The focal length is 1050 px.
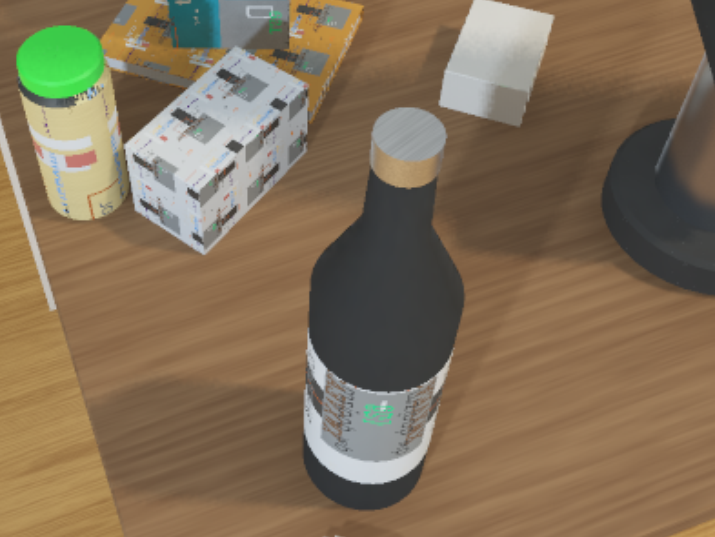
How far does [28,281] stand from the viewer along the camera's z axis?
1.67 metres

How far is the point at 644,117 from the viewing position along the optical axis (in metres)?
0.86

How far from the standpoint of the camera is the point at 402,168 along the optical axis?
431 mm

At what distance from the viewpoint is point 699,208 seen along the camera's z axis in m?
0.74

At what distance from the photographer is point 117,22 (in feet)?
2.87

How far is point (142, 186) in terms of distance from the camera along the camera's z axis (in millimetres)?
744

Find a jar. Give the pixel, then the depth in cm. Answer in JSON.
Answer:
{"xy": [73, 121], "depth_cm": 67.6}

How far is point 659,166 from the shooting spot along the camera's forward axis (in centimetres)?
77.4

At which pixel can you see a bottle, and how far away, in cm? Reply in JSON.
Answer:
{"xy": [382, 326], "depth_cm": 50.0}

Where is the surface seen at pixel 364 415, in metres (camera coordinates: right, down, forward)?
(0.003, 0.076, 0.561)

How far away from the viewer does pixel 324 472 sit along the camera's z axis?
2.099ft
